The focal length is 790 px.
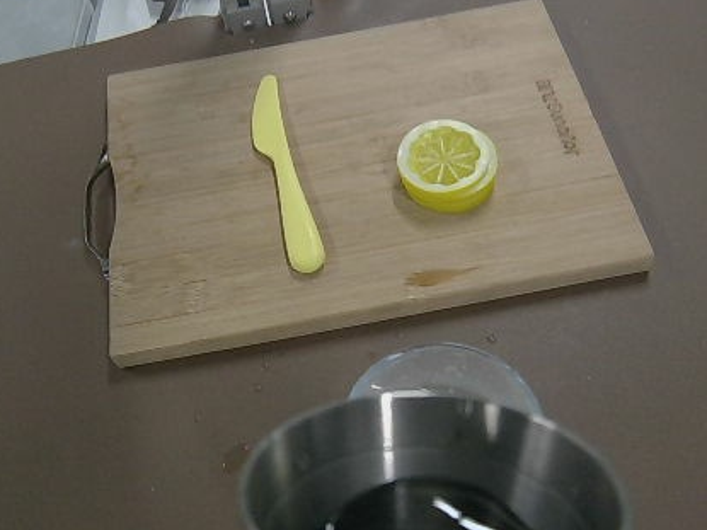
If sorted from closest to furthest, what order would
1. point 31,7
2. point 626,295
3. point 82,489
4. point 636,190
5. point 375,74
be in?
point 82,489 → point 626,295 → point 636,190 → point 375,74 → point 31,7

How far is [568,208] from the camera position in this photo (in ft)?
1.63

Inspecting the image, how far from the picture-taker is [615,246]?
0.48m

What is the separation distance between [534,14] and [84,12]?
438 mm

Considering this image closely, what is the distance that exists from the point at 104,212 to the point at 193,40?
0.554ft

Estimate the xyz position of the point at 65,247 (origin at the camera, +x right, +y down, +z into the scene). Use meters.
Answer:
(-0.193, -0.011, 0.531)

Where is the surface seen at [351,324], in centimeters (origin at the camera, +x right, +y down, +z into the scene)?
(-0.1, 3.6, 47.5)

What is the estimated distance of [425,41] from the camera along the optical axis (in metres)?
0.58

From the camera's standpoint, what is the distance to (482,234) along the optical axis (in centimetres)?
49.0

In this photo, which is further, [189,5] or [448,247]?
[189,5]

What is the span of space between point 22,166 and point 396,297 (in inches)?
11.71

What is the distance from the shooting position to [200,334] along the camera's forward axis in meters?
0.47

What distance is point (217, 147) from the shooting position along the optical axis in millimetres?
545

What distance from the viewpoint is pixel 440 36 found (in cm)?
58.7

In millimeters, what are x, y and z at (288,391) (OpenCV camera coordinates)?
(-38, 74, 462)

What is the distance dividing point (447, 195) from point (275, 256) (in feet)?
0.37

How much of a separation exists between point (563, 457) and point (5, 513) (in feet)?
1.06

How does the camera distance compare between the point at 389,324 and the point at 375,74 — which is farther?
the point at 375,74

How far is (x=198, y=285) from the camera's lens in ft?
1.59

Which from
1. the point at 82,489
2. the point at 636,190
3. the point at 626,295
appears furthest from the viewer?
the point at 636,190

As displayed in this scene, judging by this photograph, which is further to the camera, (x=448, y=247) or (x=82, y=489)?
(x=448, y=247)

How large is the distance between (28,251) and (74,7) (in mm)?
347

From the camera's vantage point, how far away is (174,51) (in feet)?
2.04
